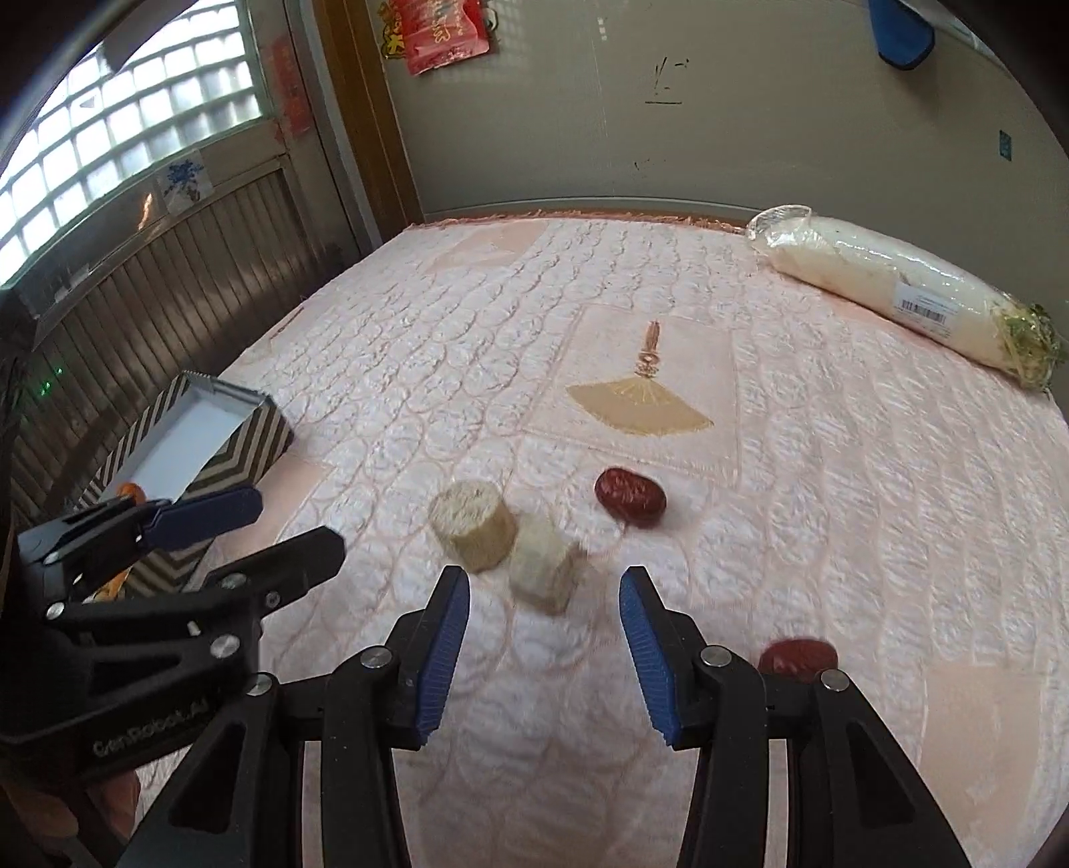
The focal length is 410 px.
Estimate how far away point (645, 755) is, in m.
0.103
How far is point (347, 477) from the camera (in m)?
0.201
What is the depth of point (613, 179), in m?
0.504
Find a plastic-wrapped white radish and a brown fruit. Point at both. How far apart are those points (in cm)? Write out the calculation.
Plastic-wrapped white radish: at (852, 254), depth ≈ 20.9 cm
Brown fruit: at (633, 499), depth ≈ 15.1 cm
Offset in the image plane ≈ 26.8 cm
Depth offset = 20.9 - 15.1 = 5.8 cm
Straight-line distance = sqrt(offset in the image plane^2 + depth offset^2) = sqrt(26.8^2 + 5.8^2) = 27.4 cm
